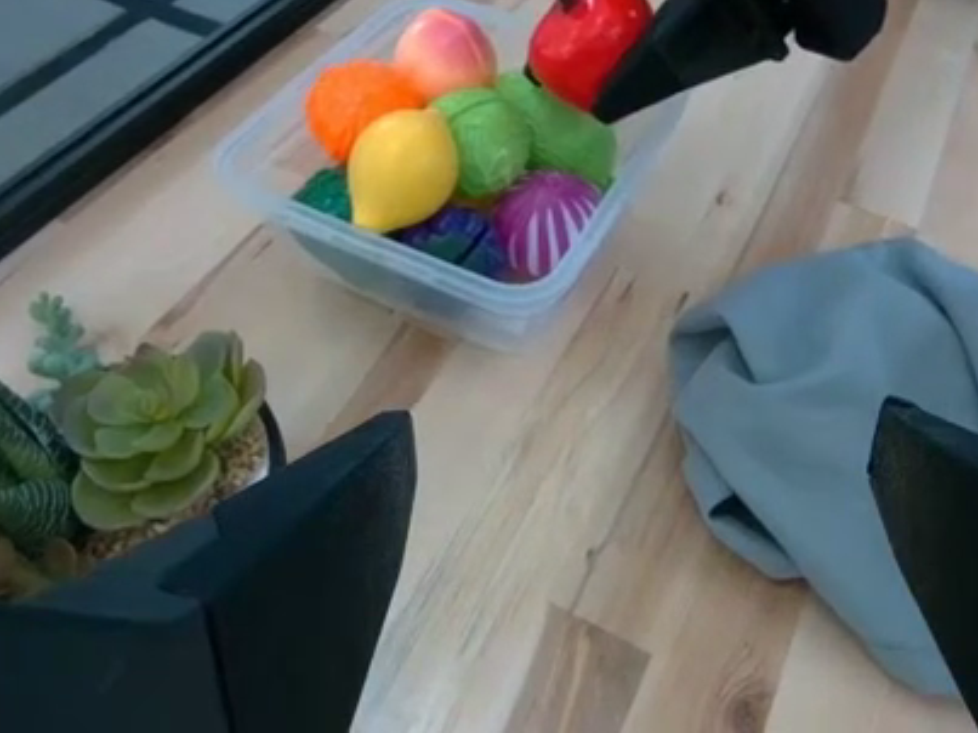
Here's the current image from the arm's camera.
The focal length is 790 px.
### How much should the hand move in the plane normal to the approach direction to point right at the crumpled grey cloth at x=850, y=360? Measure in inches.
It's 3.8in right and 2.6in down.

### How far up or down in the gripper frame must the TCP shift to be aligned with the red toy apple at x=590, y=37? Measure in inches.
You'd move 1.9in up.

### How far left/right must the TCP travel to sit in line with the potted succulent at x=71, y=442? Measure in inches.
6.3in left or so.

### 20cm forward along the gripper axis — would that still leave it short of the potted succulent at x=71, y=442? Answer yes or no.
No

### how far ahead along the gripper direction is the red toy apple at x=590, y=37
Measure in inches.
9.3in from the fingertips.

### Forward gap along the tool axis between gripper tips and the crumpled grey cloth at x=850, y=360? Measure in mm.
177mm forward.

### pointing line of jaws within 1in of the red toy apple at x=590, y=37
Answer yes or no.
No

